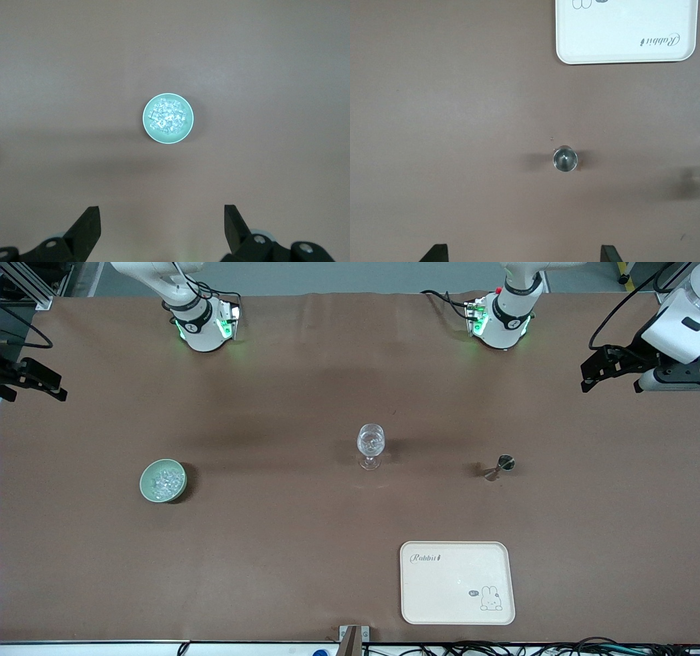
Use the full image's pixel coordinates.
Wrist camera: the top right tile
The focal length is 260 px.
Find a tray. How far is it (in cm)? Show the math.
Location: (625, 54)
Opposite edges: (555, 32), (696, 32)
Size in the image = 696 - 555 = 141 px
True size ≈ 31.3 cm
Depth = focal length * true size / size in the image = 260 * 31.3 / 141 = 57.7 cm
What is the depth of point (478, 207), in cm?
65.0
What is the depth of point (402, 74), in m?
0.611
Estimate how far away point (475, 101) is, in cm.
61.3
